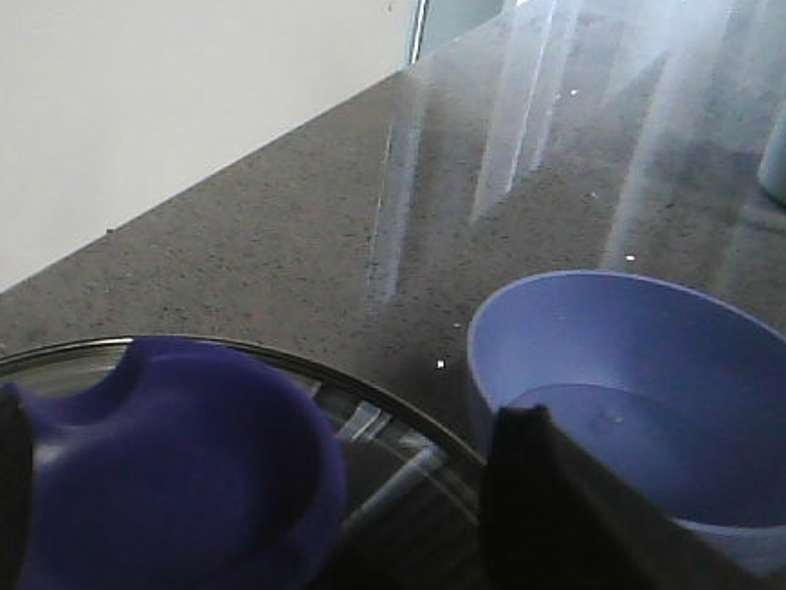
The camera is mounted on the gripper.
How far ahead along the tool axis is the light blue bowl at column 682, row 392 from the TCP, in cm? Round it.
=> 26 cm.
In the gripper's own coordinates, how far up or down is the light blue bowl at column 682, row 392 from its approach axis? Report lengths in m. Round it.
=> 0.15 m down.
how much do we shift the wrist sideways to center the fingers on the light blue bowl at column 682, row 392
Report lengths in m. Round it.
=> 0.20 m to the right.
